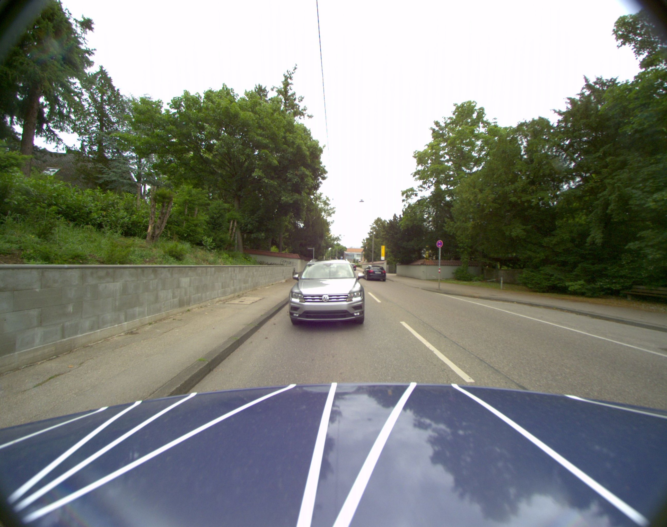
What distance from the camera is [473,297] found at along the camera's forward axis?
37.8ft

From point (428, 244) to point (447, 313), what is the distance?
1771 cm

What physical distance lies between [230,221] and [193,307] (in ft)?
30.4

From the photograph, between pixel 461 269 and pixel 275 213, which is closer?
pixel 275 213

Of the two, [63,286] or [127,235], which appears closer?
[63,286]

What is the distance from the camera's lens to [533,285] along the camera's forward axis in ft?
44.6

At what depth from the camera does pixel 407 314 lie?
7342 millimetres

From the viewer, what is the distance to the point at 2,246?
4.18 metres

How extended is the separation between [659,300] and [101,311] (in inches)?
771

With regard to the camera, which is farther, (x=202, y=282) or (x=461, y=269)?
(x=461, y=269)

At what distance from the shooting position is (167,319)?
5456mm

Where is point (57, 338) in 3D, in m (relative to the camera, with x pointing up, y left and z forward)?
(-1.01, 3.89, 3.28)

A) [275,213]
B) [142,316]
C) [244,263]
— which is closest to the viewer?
[142,316]

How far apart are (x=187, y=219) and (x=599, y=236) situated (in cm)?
1755

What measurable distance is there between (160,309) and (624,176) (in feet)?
52.1

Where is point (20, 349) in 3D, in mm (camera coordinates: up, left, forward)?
(-1031, 3910, 2916)

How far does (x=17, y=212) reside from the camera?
552cm

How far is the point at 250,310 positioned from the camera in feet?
24.4

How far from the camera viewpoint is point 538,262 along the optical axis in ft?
42.8

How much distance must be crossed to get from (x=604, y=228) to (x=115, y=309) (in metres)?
16.4

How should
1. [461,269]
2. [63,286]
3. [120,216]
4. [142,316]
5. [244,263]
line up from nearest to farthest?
[63,286] < [142,316] < [120,216] < [244,263] < [461,269]

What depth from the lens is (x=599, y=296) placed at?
10.8m

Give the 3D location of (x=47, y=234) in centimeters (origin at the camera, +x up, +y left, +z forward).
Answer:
(68, 619, 505)
